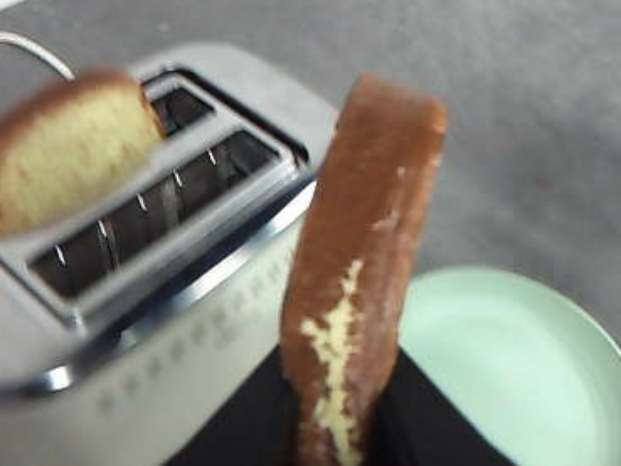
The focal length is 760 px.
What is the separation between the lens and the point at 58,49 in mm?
761

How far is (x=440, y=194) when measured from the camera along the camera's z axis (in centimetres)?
67.1

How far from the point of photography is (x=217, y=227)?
1.269 ft

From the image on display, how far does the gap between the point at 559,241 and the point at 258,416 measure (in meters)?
0.592

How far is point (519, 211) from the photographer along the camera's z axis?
0.663 meters

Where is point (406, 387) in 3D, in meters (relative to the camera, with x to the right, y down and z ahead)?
(0.012, 0.020, 0.100)

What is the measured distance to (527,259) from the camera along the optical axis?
630mm

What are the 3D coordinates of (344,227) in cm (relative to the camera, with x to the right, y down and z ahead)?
(0.4, -0.1, 9.6)

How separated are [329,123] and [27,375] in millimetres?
208

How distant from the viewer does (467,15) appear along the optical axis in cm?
84.9

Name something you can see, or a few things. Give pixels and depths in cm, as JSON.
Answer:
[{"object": "mint-green plate", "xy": [527, 387], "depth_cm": 55.2}]

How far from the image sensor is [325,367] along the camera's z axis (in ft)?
0.309

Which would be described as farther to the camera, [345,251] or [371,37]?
[371,37]

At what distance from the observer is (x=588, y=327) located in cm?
56.3

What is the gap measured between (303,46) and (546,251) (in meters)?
0.334

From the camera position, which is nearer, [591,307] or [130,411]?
[130,411]

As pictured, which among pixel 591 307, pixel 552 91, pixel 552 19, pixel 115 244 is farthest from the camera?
pixel 552 19

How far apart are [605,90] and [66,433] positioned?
63.6 cm
